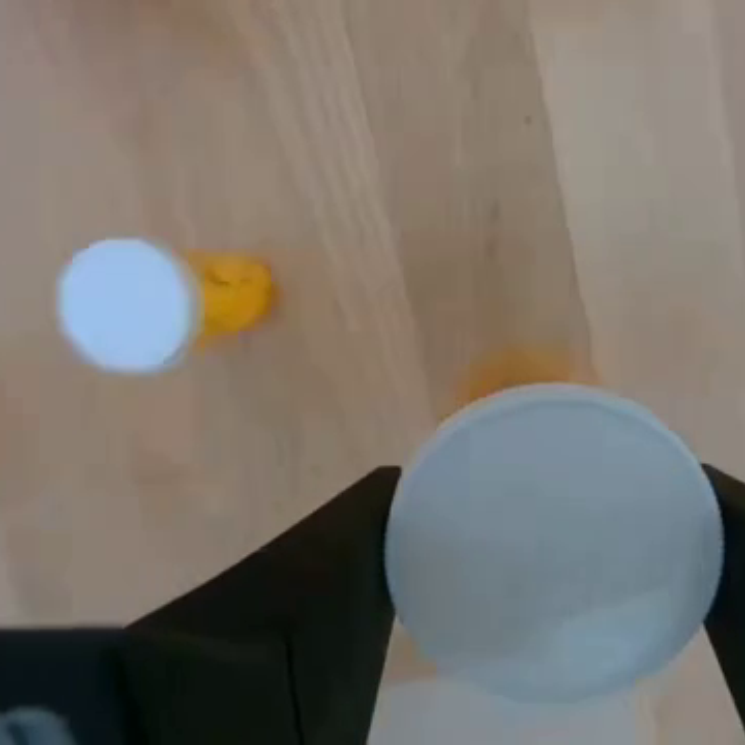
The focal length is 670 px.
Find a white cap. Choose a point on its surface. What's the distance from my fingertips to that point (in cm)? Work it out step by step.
Where the fingertips would meet: pixel (538, 490), depth ≈ 10.9 cm
White cap: pixel (127, 288), depth ≈ 12.8 cm
Ahead = object depth - fingertip depth = 12.8 - 10.9 = 1.9 cm
Right of the fingertips ≈ -7.7 cm
Down from the fingertips ≈ -3.5 cm
Total distance = √(ahead² + right² + down²) = √(1.9² + (-7.7)² + (-3.5)²) = 8.7 cm
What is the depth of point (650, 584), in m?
0.086
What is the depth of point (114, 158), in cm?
18.2
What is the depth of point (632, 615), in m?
0.087
